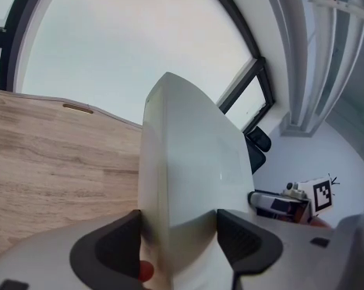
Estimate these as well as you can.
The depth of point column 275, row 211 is 6.1 inches.
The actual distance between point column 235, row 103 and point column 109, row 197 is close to 56.3 inches.
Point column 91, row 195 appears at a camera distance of 7.4 inches.
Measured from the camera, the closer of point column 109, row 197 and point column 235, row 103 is point column 109, row 197.
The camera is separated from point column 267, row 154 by 89.2 inches.
